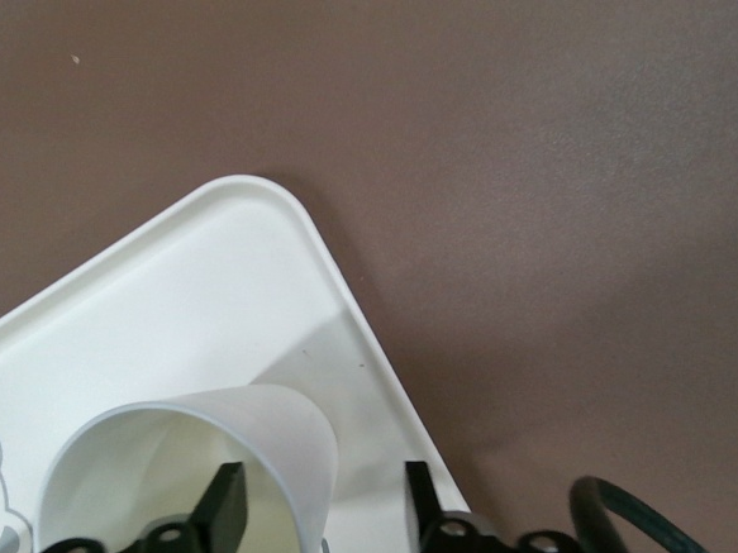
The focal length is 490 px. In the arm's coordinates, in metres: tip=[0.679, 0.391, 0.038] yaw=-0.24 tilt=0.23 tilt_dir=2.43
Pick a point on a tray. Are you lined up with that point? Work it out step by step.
Tray: pixel (223, 294)
Spot straight below the gripper: (322, 484)
Offset right in the picture ≈ -0.052 m
Offset up in the picture ≈ 0.065 m
Picture right, in the arm's axes = (cos(yaw), sin(yaw)) = (cos(-0.24), sin(-0.24)) = (0.971, -0.238)
Picture up, in the arm's axes = (-sin(yaw), cos(yaw)) = (0.238, 0.971)
Move = offset right * picture right + offset up * picture up = -0.052 * (0.971, -0.238) + 0.065 * (0.238, 0.971) = (-0.035, 0.075) m
New position = tip + move = (0.679, 0.391) + (-0.035, 0.075) = (0.644, 0.466) m
Length of the move = sqrt((-0.035)^2 + 0.075^2) = 0.083 m
Lined up (within 0.02 m)? 0.083 >= 0.02, so no
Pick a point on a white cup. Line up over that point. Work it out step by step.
White cup: pixel (139, 465)
Spot straight below the gripper: (322, 484)
Offset right in the picture ≈ -0.062 m
Offset up in the picture ≈ 0.006 m
Picture right, in the arm's axes = (cos(yaw), sin(yaw)) = (cos(-0.24), sin(-0.24)) = (0.971, -0.238)
Picture up, in the arm's axes = (-sin(yaw), cos(yaw)) = (0.238, 0.971)
Move = offset right * picture right + offset up * picture up = -0.062 * (0.971, -0.238) + 0.006 * (0.238, 0.971) = (-0.059, 0.021) m
New position = tip + move = (0.679, 0.391) + (-0.059, 0.021) = (0.620, 0.412) m
Length of the move = sqrt((-0.059)^2 + 0.021^2) = 0.063 m
Lined up before moving (within 0.02 m)? 0.063 >= 0.02, so no
